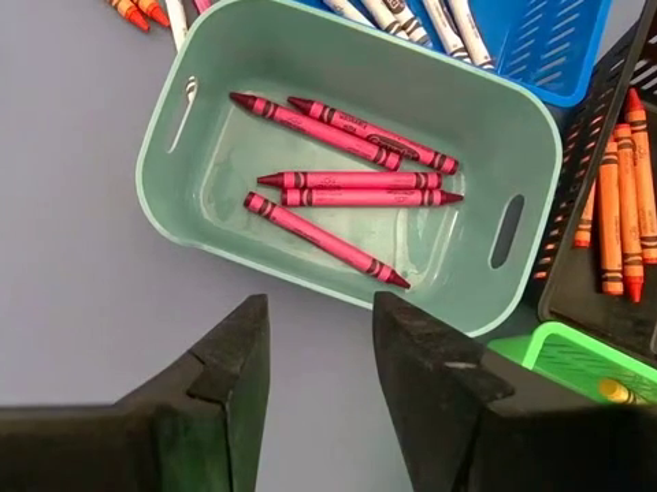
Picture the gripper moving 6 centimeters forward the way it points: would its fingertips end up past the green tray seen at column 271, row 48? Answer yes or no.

no

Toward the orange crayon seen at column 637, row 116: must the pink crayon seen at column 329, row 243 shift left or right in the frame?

right

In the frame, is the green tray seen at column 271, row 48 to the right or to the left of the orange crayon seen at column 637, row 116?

left

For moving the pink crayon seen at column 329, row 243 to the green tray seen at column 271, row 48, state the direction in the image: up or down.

up

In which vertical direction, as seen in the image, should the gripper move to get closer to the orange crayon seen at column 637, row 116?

up

